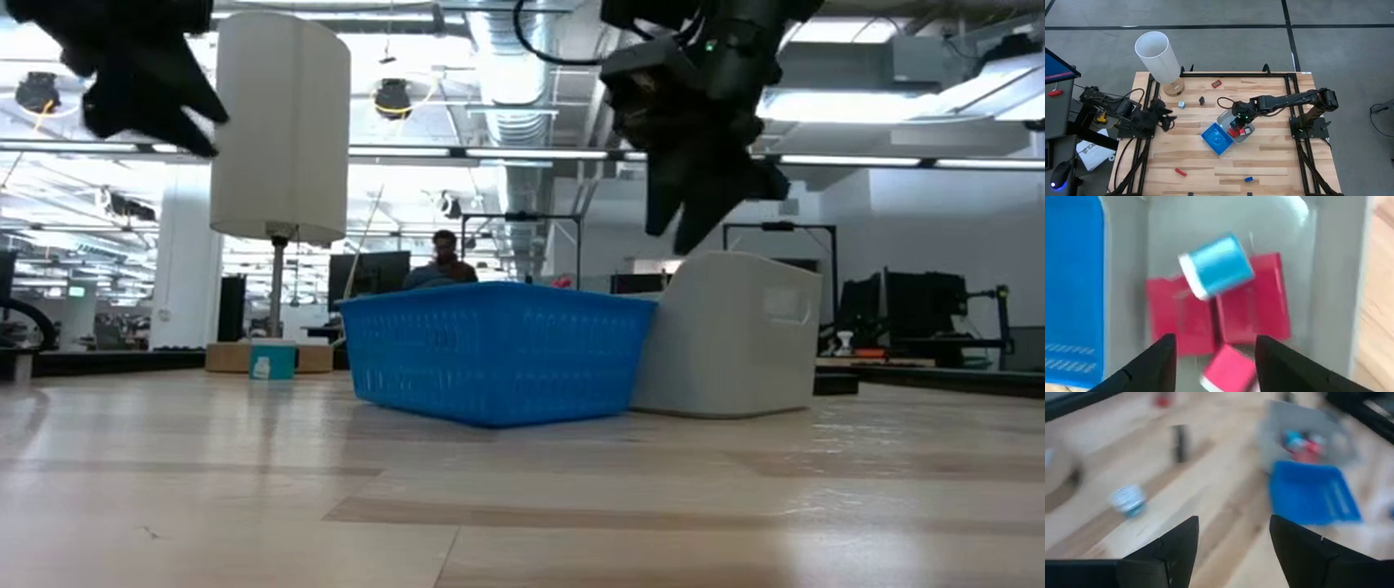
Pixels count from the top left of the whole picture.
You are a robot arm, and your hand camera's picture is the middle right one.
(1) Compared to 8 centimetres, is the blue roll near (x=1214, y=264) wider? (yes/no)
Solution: no
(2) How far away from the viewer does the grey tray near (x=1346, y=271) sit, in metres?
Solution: 0.13 metres
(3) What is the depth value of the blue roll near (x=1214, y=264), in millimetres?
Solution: 156 millimetres
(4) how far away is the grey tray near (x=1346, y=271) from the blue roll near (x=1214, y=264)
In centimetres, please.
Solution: 7 centimetres
